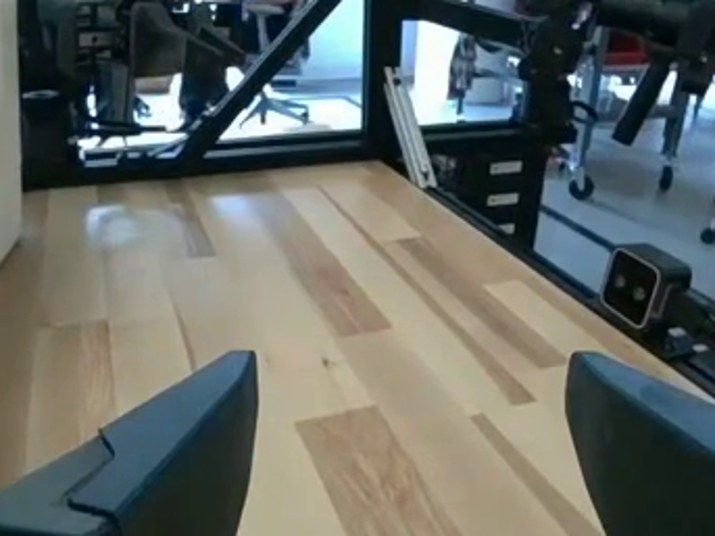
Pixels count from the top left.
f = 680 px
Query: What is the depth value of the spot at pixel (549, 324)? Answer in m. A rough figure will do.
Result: 0.46m
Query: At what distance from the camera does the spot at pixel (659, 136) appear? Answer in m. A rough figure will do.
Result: 3.95m
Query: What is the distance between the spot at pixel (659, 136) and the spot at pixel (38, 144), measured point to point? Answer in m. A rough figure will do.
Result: 3.94m
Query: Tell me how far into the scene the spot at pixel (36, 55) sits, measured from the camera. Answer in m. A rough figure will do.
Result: 0.62m
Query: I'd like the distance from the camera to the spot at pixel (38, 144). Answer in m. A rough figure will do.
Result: 0.67m
